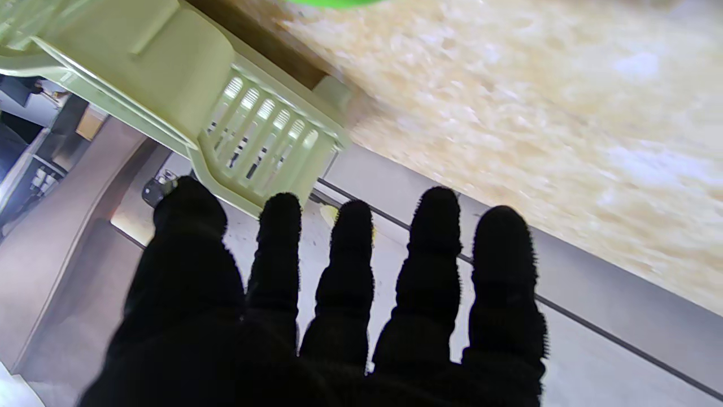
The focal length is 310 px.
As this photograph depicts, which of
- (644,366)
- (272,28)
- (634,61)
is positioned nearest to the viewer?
(634,61)

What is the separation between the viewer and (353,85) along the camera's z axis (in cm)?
36.4

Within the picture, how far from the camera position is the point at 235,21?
0.380 metres

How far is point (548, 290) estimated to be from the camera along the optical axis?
47.7 centimetres

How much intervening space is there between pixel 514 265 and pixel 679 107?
161mm

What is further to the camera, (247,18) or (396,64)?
(247,18)

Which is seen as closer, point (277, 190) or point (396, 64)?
point (396, 64)

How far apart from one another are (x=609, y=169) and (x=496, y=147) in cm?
9.5

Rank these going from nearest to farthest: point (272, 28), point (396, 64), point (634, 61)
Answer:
point (634, 61) < point (396, 64) < point (272, 28)

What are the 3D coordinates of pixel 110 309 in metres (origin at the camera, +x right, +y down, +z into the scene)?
(-0.531, 0.225, 0.698)

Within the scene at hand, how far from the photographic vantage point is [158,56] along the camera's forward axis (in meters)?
0.252

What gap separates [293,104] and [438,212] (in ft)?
0.915

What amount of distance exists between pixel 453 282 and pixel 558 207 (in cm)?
33.9

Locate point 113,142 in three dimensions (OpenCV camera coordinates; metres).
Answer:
(-0.570, -0.170, 0.757)

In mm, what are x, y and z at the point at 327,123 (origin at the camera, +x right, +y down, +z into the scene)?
(-19, -103, 363)

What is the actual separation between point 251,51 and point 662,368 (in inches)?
26.94

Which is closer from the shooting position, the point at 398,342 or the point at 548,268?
the point at 398,342

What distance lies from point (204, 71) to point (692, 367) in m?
0.712

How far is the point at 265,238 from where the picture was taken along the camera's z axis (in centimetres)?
11.9

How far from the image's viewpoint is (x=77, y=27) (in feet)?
0.760

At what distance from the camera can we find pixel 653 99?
166mm

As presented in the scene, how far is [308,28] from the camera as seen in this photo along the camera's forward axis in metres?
0.301

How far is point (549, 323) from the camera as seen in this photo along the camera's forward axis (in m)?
0.468
